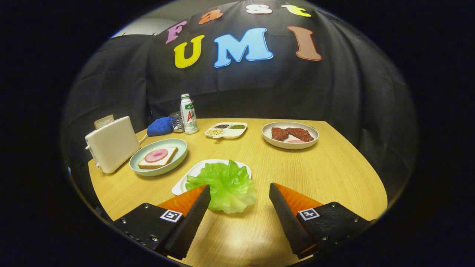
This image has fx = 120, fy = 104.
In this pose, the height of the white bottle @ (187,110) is 20 cm.
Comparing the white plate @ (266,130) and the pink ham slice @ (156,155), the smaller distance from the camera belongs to the pink ham slice.
